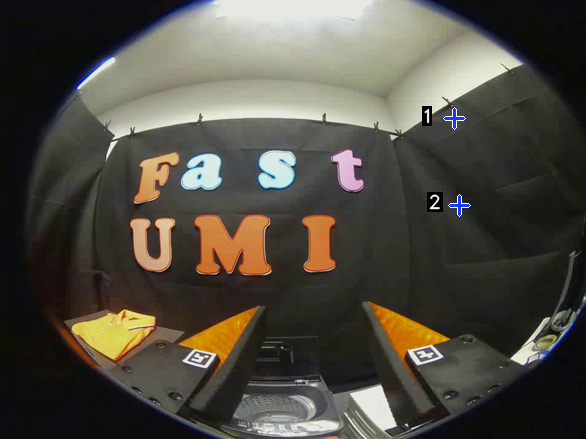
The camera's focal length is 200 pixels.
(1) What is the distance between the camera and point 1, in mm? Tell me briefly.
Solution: 717 mm from the camera.
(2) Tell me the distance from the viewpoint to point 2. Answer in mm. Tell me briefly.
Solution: 737 mm.
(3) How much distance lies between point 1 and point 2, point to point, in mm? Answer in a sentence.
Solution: My estimate is 618 mm.
